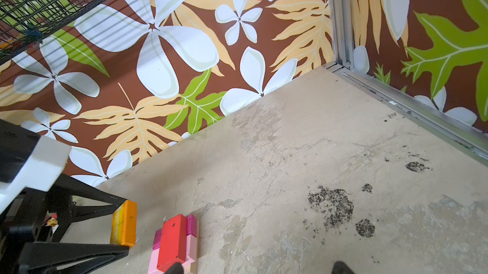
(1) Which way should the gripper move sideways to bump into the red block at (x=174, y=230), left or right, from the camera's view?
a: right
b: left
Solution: b
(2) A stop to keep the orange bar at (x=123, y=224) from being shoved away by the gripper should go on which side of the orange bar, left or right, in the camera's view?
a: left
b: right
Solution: a
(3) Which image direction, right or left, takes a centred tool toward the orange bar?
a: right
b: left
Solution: b
